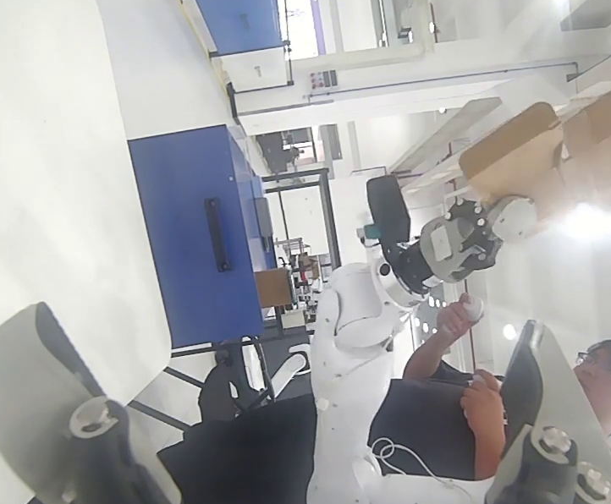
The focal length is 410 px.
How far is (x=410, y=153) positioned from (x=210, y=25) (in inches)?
164.99

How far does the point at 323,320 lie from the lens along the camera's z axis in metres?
0.552

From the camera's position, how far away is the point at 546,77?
233.81 inches

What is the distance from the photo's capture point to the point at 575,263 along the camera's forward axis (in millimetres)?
5598

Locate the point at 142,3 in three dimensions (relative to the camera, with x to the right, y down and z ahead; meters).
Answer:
(-1.210, -1.839, 3.240)

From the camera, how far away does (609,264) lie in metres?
5.125

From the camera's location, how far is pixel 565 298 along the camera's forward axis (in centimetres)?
574.2

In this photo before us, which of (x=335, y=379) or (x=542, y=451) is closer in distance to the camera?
(x=542, y=451)

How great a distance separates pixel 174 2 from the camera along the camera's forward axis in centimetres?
424.7

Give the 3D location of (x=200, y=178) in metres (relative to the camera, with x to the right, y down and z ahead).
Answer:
(-0.193, -0.136, 0.784)

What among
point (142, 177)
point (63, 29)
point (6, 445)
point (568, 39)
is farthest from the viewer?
point (568, 39)

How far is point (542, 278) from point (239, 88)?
5.464m

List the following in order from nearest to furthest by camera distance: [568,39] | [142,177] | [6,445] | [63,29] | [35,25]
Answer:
[6,445]
[35,25]
[63,29]
[142,177]
[568,39]

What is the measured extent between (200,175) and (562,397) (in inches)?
30.02

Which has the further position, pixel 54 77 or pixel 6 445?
pixel 54 77

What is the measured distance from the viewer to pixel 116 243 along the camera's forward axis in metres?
0.573

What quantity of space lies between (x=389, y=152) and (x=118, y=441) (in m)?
8.112

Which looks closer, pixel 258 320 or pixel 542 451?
pixel 542 451

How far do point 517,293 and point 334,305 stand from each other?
696.8 centimetres

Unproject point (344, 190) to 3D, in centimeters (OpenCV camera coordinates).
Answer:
(72.3, -113.2, 773.8)

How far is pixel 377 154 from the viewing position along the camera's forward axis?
25.522ft

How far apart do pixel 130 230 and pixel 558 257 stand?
21.664 feet

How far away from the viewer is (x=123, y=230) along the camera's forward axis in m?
0.604
